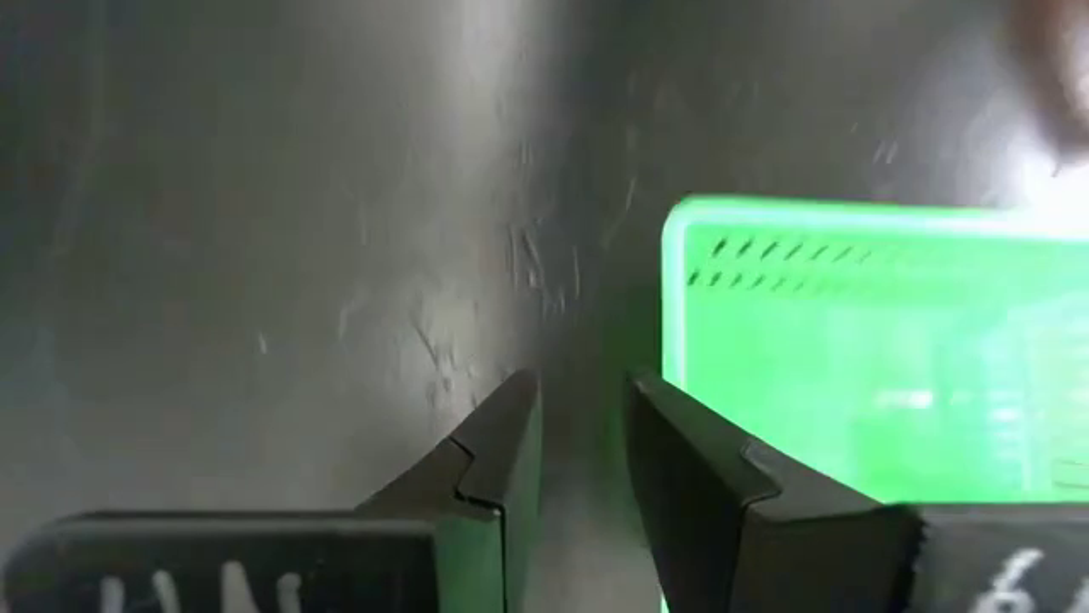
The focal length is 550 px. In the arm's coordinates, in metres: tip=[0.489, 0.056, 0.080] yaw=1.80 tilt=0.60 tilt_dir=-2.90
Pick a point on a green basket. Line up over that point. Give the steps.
Green basket: pixel (875, 326)
Going straight down, the gripper lands at: (575, 412)
Offset right in the image ≈ 0.108 m
Offset up in the image ≈ 0.030 m
Image right, in the arm's axes = (cos(yaw), sin(yaw)) = (cos(1.80), sin(1.80)) = (-0.227, 0.974)
Image up, in the arm's axes = (-sin(yaw), cos(yaw)) = (-0.974, -0.227)
Move = offset right * image right + offset up * image up = 0.108 * (-0.227, 0.974) + 0.030 * (-0.974, -0.227) = (-0.054, 0.098) m
Target = tip + move = (0.489, 0.056) + (-0.054, 0.098) = (0.435, 0.154) m
Length of the move = sqrt((-0.054)^2 + 0.098^2) = 0.112 m
Lined up before the move (within 0.02 m)? 0.112 >= 0.02, so no
